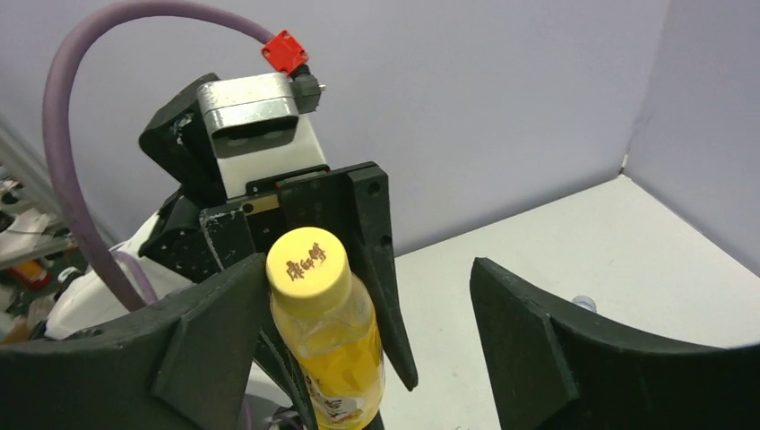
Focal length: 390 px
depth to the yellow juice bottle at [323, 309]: 0.14m
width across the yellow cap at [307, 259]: 0.03m
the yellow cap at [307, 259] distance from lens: 0.14m
